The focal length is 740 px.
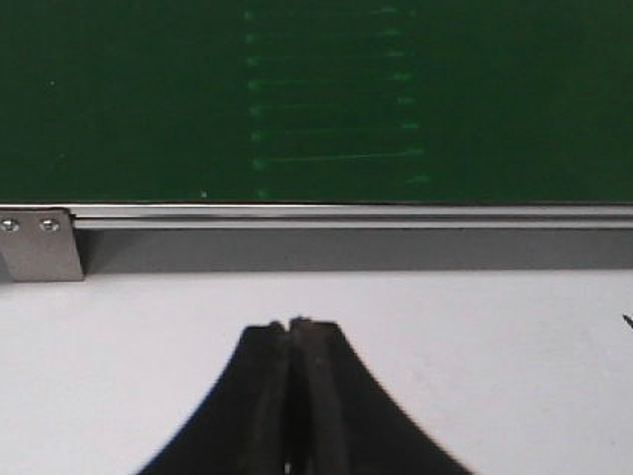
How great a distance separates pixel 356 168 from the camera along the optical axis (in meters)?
0.334

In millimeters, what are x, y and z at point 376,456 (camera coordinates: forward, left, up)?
(80, -6, -23)

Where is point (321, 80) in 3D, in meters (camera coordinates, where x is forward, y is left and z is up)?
(0.355, -0.003, 0.076)

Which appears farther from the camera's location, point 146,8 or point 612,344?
point 612,344

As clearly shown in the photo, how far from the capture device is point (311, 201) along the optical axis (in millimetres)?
322

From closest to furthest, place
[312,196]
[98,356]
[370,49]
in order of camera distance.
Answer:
[312,196] < [98,356] < [370,49]

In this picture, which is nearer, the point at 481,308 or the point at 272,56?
the point at 272,56

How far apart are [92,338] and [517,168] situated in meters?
0.215

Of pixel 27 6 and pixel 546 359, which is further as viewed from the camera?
pixel 546 359

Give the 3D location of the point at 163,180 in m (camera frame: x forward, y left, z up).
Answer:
(0.316, 0.066, 0.025)

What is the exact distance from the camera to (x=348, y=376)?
0.101m

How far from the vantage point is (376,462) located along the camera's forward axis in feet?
0.257

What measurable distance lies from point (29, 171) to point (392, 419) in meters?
0.260

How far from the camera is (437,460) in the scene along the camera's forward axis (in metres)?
0.079

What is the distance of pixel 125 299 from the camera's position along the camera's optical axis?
361mm

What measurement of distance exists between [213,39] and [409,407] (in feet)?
0.660

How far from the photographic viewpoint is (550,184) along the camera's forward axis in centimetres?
34.5

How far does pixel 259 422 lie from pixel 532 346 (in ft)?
1.047

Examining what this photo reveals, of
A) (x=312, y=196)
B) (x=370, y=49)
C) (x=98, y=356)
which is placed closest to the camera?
(x=312, y=196)

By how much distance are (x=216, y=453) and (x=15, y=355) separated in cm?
29.1

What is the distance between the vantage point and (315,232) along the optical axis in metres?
0.395

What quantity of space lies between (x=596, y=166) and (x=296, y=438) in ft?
0.934

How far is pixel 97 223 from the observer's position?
1.037 feet
